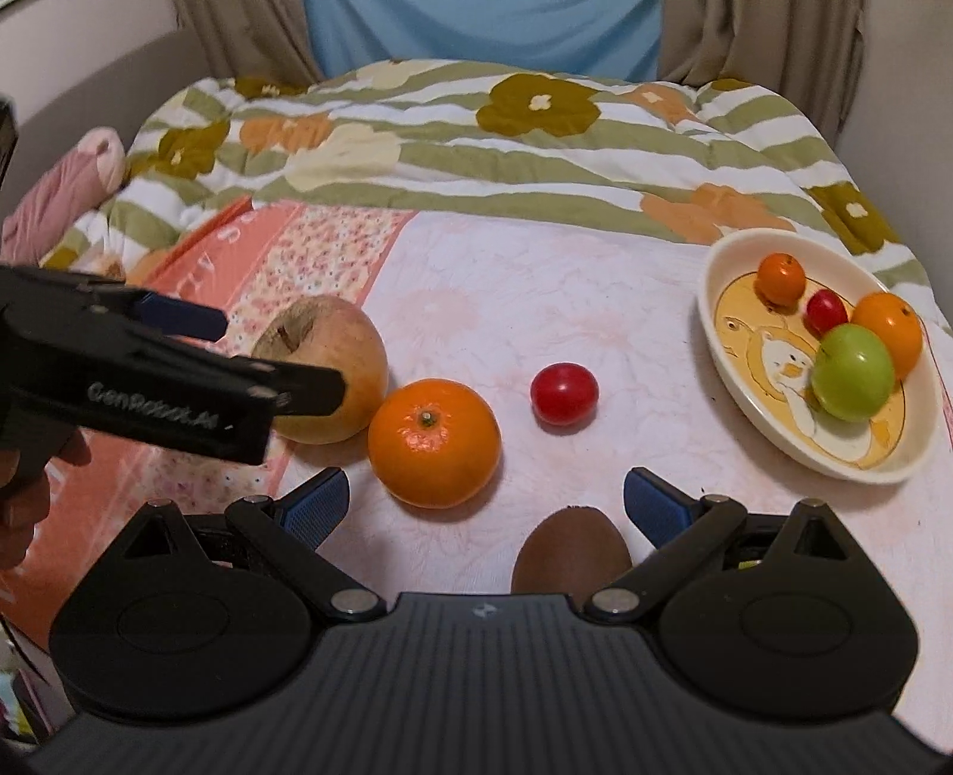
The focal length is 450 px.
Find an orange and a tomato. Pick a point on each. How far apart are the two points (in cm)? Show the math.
Orange: pixel (433, 442), depth ≈ 18.0 cm
Tomato: pixel (564, 394), depth ≈ 21.4 cm
Difference across the image ≈ 6.3 cm
Depth difference = 21.4 - 18.0 = 3.4 cm
Distance = sqrt(difference across the image^2 + depth difference^2) = sqrt(6.3^2 + 3.4^2) = 7.2 cm
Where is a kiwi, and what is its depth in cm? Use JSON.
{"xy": [572, 558], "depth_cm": 15.5}
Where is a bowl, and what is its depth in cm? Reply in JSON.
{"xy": [733, 382], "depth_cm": 19.9}
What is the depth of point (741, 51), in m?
0.780
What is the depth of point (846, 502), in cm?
18.2
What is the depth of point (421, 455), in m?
0.180
